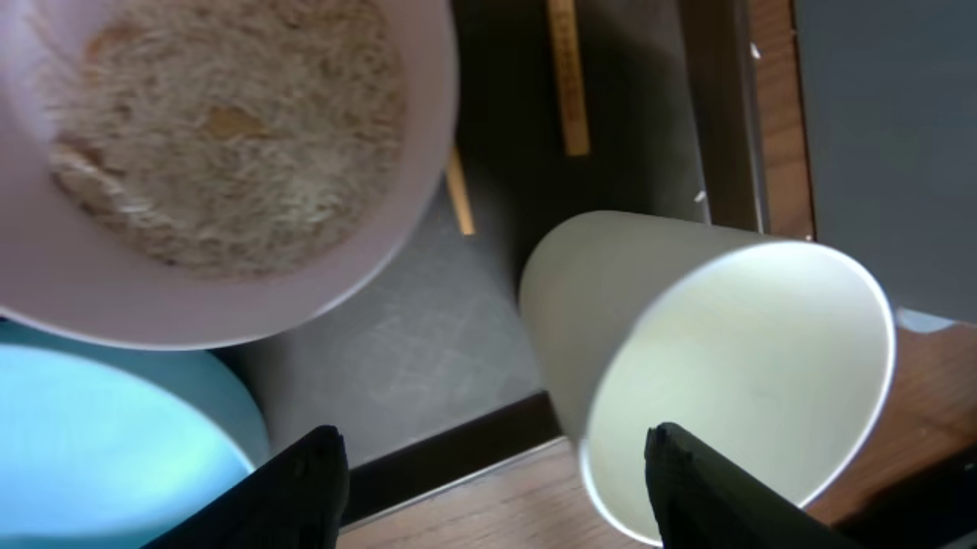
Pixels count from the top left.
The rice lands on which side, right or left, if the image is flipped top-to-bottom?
left
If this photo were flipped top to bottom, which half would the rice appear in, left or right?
left
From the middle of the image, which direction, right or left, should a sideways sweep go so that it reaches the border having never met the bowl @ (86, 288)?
right
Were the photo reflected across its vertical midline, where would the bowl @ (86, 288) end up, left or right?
right
